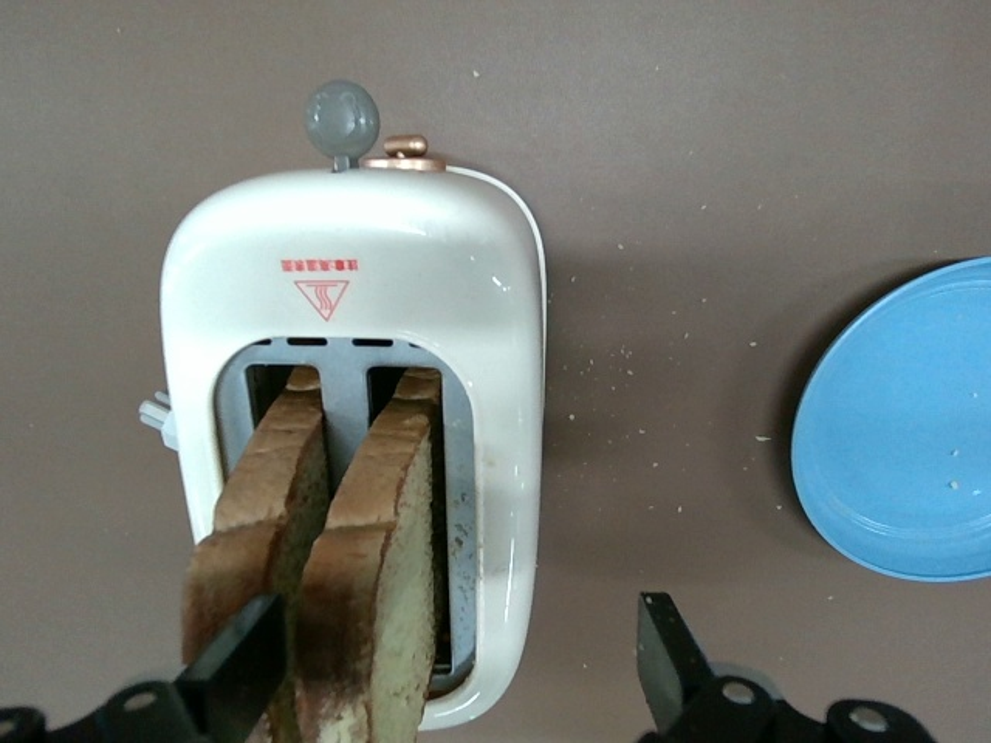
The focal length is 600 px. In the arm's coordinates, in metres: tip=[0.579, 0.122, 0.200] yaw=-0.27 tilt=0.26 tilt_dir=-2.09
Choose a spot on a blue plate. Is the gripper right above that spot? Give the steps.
Blue plate: pixel (892, 424)
Going straight down, the gripper lands at: (479, 512)
Gap right in the image ≈ 0.230 m
Gap up in the image ≈ -0.036 m (as if seen from straight overhead; perspective puts the point's pixel above the landing spot)
Image right, in the arm's axes = (cos(yaw), sin(yaw)) = (cos(-0.27), sin(-0.27)) = (0.964, -0.267)
Image up, in the arm's axes = (-sin(yaw), cos(yaw)) = (0.267, 0.964)
Move = gap right × image right + gap up × image up = 0.230 × (0.964, -0.267) + (-0.036) × (0.267, 0.964) = (0.212, -0.096) m
New position = tip + move = (0.579, 0.122) + (0.212, -0.096) = (0.791, 0.026) m
Distance to move = √(0.212² + (-0.096)²) = 0.233 m
Lined up (within 0.02 m)? 0.233 ≥ 0.02, so no
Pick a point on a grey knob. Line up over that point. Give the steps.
Grey knob: pixel (342, 112)
Going straight down, the gripper lands at: (479, 512)
Gap right in the image ≈ -0.041 m
Gap up in the image ≈ 0.130 m
Image right, in the arm's axes = (cos(yaw), sin(yaw)) = (cos(-0.27), sin(-0.27)) = (0.964, -0.267)
Image up, in the arm's axes = (-sin(yaw), cos(yaw)) = (0.267, 0.964)
Move = gap right × image right + gap up × image up = -0.041 × (0.964, -0.267) + 0.130 × (0.267, 0.964) = (-0.005, 0.136) m
New position = tip + move = (0.579, 0.122) + (-0.005, 0.136) = (0.574, 0.258) m
Distance to move = √((-0.005)² + 0.136²) = 0.136 m
Lined up before moving (within 0.02 m)? 0.136 ≥ 0.02, so no
